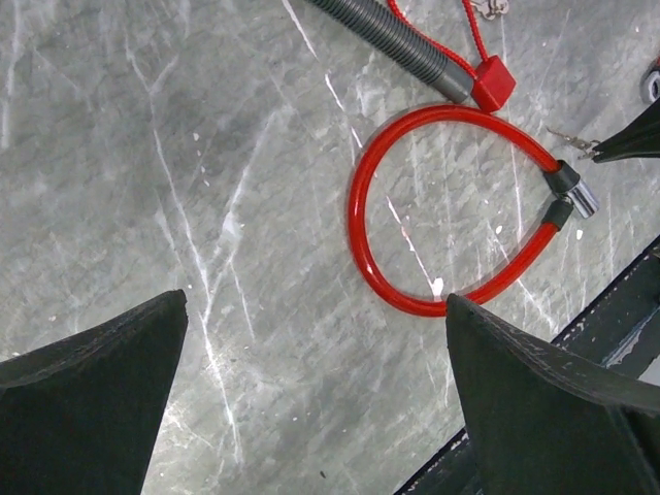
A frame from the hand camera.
depth order the point at [215, 295] vs the point at [370, 411] - farther:
point at [370, 411]
depth to the point at [57, 411] (inches):
3.1
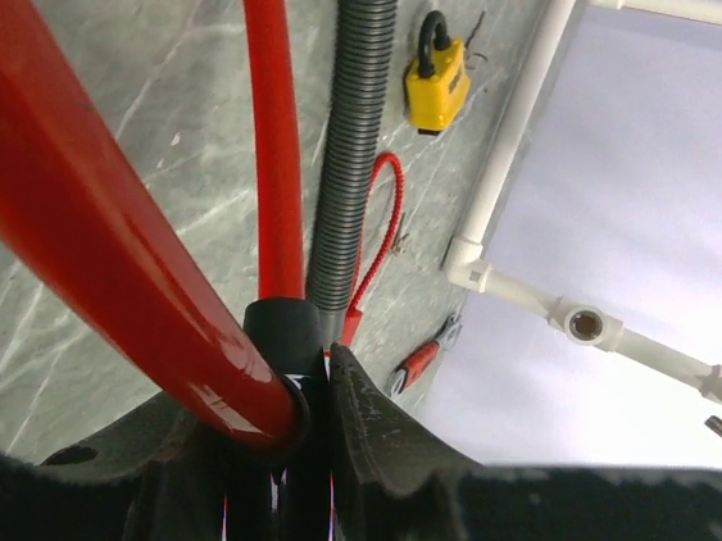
depth order the point at [212, 512] vs the point at [682, 210] - farther:
point at [682, 210]
depth to the point at [654, 313] (inches):
32.2
